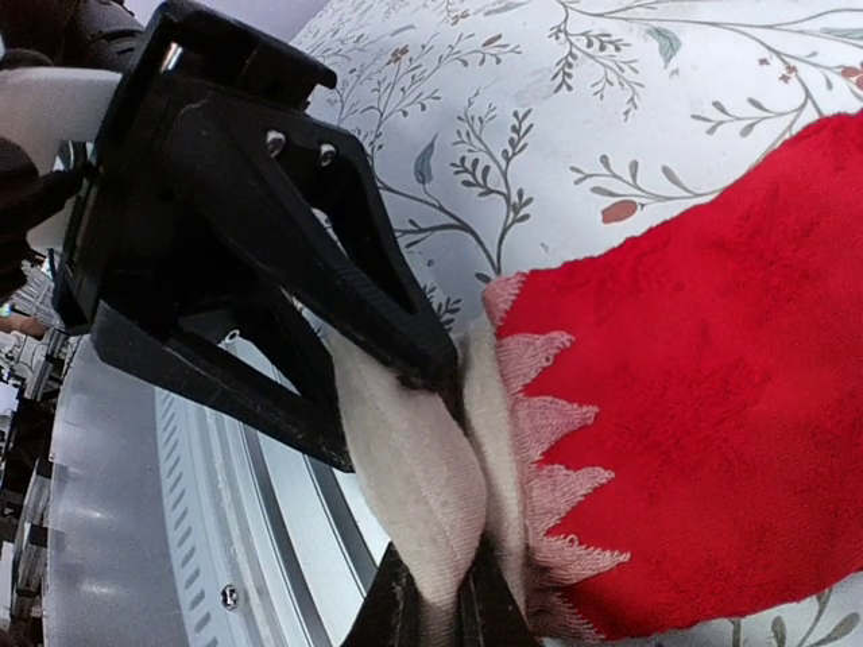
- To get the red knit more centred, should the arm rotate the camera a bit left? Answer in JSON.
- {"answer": "no"}
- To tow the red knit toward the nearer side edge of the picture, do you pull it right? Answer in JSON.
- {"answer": "yes"}
